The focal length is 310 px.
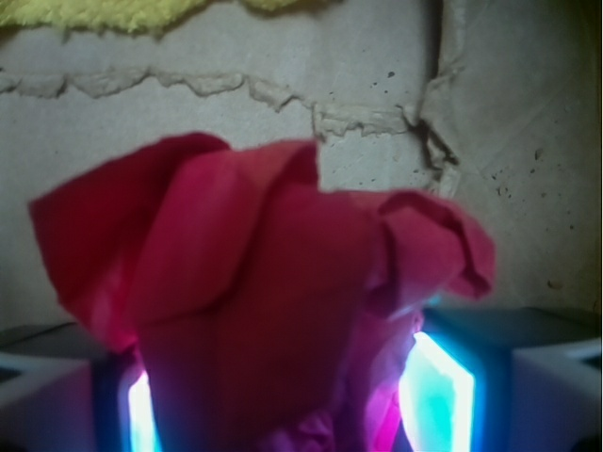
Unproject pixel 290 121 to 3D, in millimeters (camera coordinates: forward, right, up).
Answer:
(66, 1, 23)

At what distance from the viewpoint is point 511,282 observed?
0.234 ft

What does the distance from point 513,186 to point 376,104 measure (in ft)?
0.13

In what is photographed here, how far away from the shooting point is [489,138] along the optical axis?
6.9 cm

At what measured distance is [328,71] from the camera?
0.07 m

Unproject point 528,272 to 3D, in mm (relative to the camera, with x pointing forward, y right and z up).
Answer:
(72, 59, -10)

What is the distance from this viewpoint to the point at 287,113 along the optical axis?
2.59 inches

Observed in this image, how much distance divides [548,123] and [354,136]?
50 mm

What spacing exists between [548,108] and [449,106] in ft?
0.10

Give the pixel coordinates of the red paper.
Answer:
(255, 283)

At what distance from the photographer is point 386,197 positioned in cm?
6.9

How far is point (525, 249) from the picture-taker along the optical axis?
7.2 centimetres

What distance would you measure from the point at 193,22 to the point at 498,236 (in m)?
0.08

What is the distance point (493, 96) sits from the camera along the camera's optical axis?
0.222 ft

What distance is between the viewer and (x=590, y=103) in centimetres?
7.1
